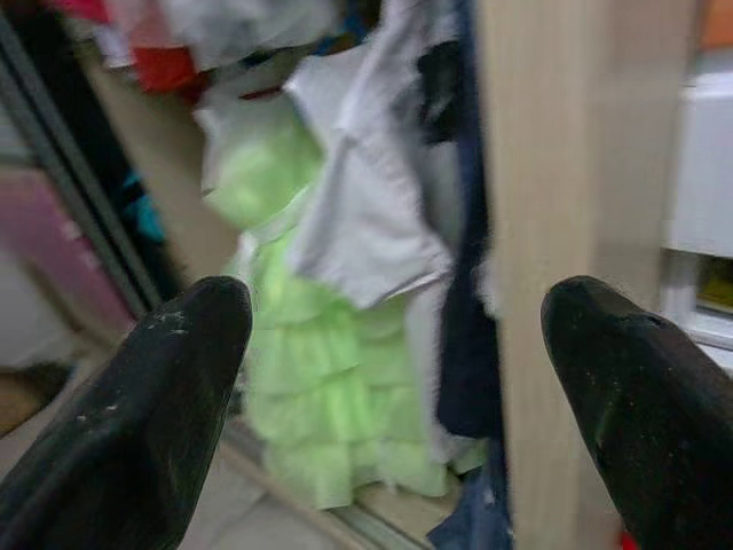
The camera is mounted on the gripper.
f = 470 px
[request] Is the point at (648, 524) at less than 0.2 metres from the camera?
(A) Yes
(B) No
[reply] A
[request] Is the white garment near (367, 219) at less than 1 metre from the camera?
(A) No
(B) Yes
[reply] B
[request] Is the point at (544, 494) at less than 0.2 metres from the camera?
(A) No
(B) Yes
[reply] A
[request] Is the point at (329, 415) at less than 0.91 metres from the camera?
(A) No
(B) Yes
[reply] B
[request] Is the point at (659, 325) at less than 0.046 metres from the camera?
(A) Yes
(B) No
[reply] B
[request] Is the point at (402, 327) at less than 0.34 metres from the camera?
(A) No
(B) Yes
[reply] A
[request] which of the point at (410, 292) and the point at (370, 492) does the camera see from farther away
(A) the point at (410, 292)
(B) the point at (370, 492)
[reply] B
[request] how far is the point at (329, 415) from the white garment near (367, 219) in real life
(A) 0.17 metres
(B) 0.34 metres
[reply] B
